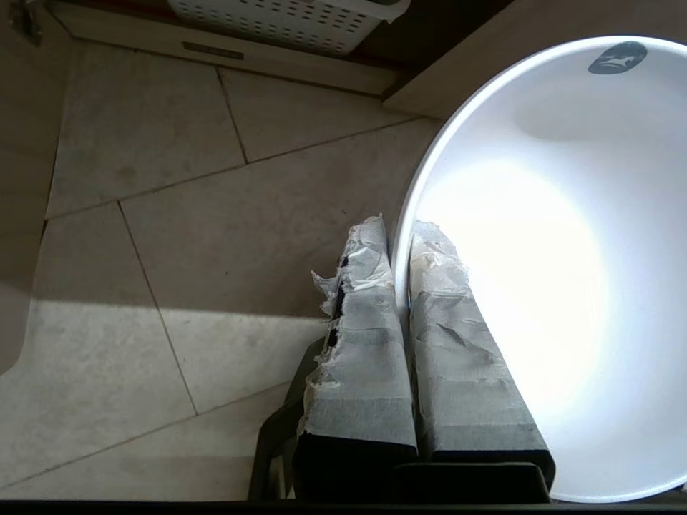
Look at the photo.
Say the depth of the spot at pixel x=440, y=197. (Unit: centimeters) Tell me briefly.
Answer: The spot at pixel x=440, y=197 sits 13.4 cm from the camera.
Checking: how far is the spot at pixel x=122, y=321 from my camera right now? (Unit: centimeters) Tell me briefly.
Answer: The range from the camera to the spot at pixel x=122, y=321 is 66.5 cm.
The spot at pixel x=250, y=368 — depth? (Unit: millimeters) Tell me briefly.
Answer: The estimated depth of the spot at pixel x=250, y=368 from the camera is 707 mm.
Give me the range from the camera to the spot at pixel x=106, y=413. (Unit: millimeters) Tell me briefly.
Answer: From where the picture was taken, the spot at pixel x=106, y=413 is about 666 mm away.
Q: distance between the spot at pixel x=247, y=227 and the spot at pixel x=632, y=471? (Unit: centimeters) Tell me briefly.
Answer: Straight-line distance, the spot at pixel x=247, y=227 to the spot at pixel x=632, y=471: 62.4 cm.
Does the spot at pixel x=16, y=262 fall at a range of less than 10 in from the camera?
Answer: nope
